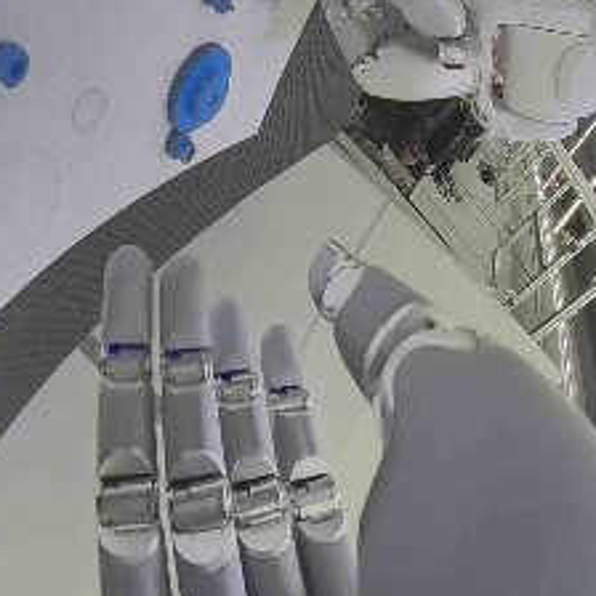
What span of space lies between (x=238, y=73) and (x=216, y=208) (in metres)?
0.19

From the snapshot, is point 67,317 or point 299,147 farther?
point 299,147

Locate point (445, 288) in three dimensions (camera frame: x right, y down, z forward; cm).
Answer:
(50.7, -4.0, 118.8)

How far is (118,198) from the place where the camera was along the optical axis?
28.0cm

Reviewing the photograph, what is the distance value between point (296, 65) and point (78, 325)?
0.33m

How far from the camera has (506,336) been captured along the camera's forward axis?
3.798ft

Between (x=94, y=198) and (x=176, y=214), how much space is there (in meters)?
0.15

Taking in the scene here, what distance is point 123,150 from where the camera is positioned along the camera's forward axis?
254 mm

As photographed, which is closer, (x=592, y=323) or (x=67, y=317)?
(x=67, y=317)

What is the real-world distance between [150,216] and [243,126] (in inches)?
5.30

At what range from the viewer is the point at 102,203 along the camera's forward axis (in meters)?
0.26

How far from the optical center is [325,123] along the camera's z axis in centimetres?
70.8

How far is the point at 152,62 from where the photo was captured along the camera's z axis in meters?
0.23

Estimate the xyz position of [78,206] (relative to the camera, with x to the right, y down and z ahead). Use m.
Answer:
(-0.157, -0.059, 0.241)

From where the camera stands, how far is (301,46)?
39.6 cm

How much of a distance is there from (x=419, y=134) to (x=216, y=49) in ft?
5.65

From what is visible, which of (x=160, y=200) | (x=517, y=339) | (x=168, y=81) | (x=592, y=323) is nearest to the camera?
(x=168, y=81)

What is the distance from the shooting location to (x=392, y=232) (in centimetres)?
122.0

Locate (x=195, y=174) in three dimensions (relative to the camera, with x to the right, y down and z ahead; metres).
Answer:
(-0.110, -0.107, 0.383)

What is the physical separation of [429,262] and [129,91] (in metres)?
1.13

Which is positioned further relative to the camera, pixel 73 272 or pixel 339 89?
pixel 339 89

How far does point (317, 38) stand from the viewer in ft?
1.36

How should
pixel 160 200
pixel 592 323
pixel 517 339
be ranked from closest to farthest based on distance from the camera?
pixel 160 200 → pixel 517 339 → pixel 592 323
